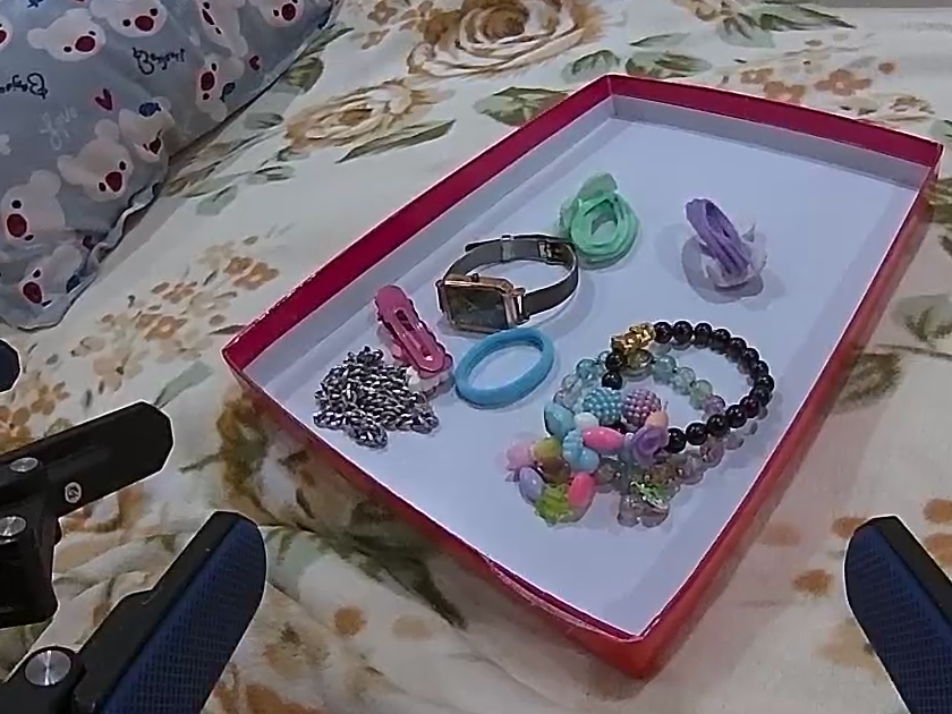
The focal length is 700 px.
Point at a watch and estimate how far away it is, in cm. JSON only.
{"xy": [476, 303], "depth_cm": 29.1}
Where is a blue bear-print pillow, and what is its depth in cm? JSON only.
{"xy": [16, 150], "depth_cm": 44.0}
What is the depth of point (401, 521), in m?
0.231
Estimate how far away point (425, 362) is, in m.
0.273
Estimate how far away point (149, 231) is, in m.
0.532
